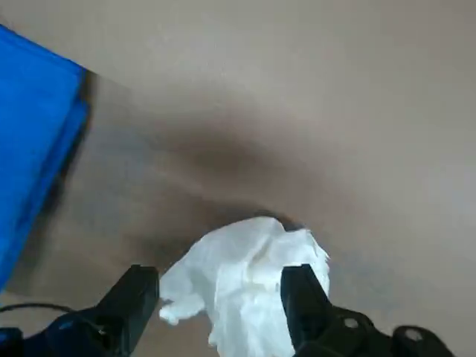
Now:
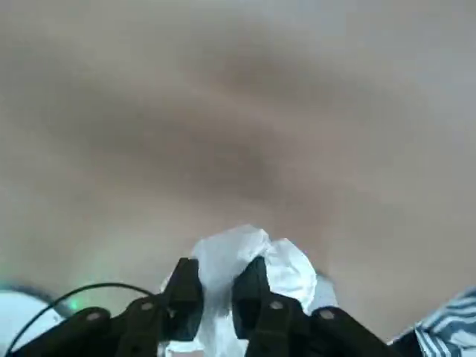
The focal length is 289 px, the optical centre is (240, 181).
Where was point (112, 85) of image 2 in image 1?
out of view
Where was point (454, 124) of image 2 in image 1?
out of view
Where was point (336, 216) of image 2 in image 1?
out of view
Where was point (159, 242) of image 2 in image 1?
out of view
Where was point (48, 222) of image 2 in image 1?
out of view
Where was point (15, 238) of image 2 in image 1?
out of view
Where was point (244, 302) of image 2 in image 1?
on the gripper
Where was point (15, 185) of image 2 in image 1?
out of view
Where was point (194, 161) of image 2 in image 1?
out of view
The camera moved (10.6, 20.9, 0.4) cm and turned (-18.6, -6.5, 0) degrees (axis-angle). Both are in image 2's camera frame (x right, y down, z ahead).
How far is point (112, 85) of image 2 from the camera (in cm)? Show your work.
Match in image 1: out of view, so can't triangulate
Depth ≈ 30.7 cm
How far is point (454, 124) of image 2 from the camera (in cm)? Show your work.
Match in image 1: out of view, so can't triangulate
Depth ≈ 31.1 cm
